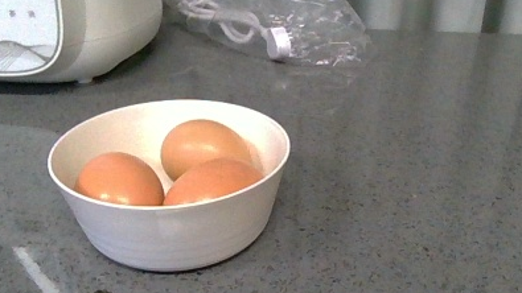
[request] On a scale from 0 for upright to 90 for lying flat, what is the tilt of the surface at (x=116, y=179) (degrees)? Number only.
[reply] 72
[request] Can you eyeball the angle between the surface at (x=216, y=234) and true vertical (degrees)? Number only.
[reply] 14
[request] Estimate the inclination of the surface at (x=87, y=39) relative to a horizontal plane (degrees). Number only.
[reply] 80
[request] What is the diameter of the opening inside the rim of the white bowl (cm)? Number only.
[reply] 11
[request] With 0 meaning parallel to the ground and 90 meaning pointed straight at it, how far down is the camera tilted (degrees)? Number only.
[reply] 27
